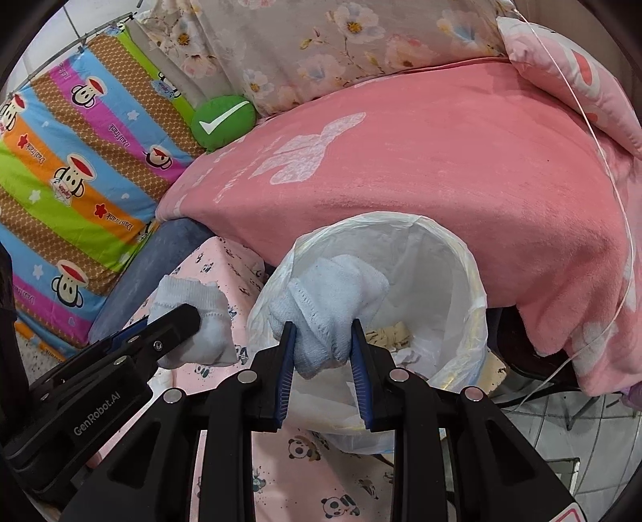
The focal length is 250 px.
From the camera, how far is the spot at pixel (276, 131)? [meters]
about 0.745 meters
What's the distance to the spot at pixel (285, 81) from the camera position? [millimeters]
about 856 millimeters
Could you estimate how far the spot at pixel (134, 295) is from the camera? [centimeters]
about 66.9 centimeters
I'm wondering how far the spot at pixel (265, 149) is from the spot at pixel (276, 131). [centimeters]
about 15.7 centimeters
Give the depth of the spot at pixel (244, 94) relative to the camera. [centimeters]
about 102.0 centimeters
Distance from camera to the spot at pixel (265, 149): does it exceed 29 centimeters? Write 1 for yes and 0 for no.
1
